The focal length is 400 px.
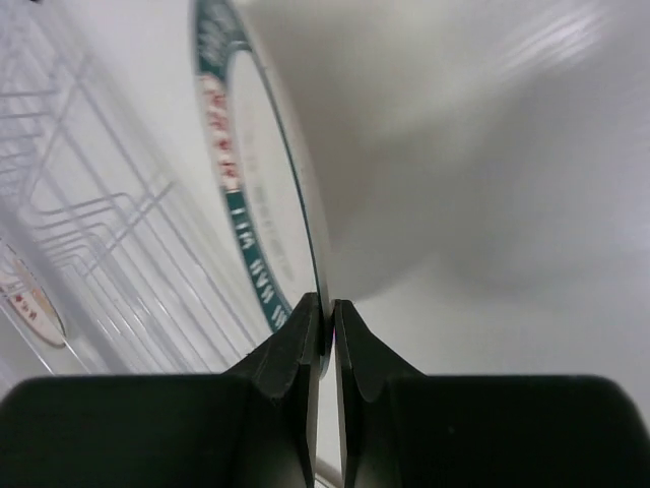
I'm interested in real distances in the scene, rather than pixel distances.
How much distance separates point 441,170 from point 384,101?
4.3cm

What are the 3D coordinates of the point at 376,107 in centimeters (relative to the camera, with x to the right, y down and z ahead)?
(2.1, -6.9, 19.3)

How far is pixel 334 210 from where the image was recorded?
234mm

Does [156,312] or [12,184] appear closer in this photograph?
[156,312]

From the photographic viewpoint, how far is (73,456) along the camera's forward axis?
0.097 feet

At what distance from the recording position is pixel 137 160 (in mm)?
318

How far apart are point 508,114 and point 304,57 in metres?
0.10

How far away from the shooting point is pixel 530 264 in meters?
0.19

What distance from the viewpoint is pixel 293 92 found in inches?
8.43

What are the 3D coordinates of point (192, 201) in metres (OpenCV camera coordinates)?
(-0.106, -0.036, 0.302)

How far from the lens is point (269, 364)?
8.4 centimetres

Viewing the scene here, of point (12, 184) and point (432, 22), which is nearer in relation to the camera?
point (432, 22)

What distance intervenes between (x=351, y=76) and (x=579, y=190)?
114mm

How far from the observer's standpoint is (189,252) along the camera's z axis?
0.34 metres

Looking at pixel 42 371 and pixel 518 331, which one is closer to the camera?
pixel 518 331

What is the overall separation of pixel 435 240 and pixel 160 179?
22.0 cm

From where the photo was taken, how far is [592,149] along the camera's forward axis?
15.4 centimetres

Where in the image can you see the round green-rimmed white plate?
[249, 203]
